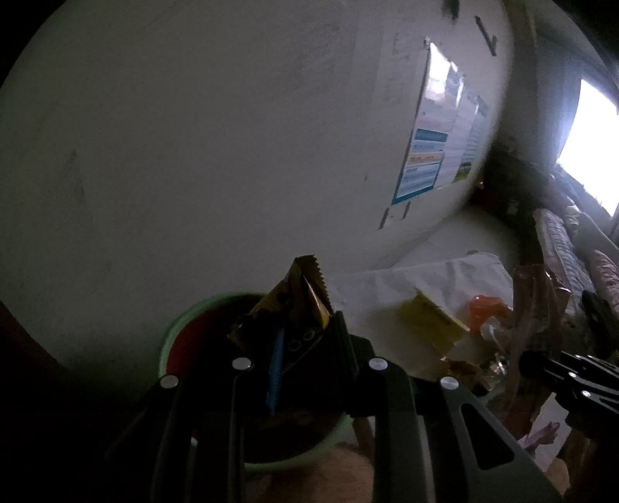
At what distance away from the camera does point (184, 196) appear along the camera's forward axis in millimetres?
310

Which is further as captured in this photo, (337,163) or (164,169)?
(337,163)

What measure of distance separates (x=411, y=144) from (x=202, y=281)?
0.698 metres

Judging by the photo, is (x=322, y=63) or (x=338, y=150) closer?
(x=322, y=63)

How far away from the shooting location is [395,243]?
1.024 m

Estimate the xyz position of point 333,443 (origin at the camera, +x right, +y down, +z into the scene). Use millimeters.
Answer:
(25, 189, 192)

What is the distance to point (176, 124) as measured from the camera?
238 mm

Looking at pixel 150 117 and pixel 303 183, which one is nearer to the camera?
pixel 150 117

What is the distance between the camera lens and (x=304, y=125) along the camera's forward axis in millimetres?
372

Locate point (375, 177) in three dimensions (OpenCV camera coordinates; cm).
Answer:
(18.3, -23.2, 61.5)

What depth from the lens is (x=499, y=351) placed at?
28.6 centimetres

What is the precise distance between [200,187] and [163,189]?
0.058 meters

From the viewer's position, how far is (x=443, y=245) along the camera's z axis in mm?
1356

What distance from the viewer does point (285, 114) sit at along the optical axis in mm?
335

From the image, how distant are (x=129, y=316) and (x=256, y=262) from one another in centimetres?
29.0

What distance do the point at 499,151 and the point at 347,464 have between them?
2788mm

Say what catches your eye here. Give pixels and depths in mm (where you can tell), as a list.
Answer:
- yellow packet (433, 321): 327 mm
- bright window (592, 143)
- small gold wrapper (306, 290): 113 mm
- green bin (174, 329): 260 mm

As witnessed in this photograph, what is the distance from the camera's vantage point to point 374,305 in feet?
1.230
